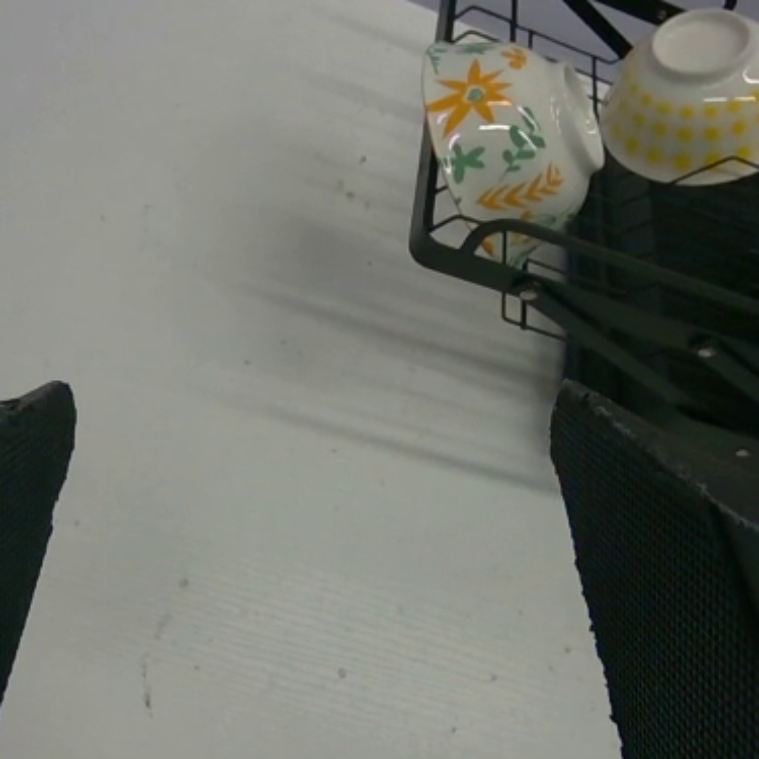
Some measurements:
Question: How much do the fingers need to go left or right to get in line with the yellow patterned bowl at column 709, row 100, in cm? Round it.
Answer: Right: 21 cm

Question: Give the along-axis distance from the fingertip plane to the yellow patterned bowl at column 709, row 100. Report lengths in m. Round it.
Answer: 0.29 m

